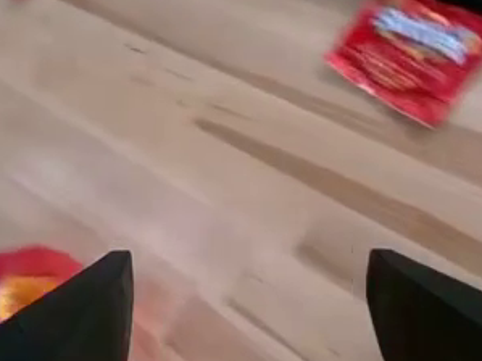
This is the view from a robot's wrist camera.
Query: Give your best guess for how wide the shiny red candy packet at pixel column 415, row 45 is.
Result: 3.2 inches
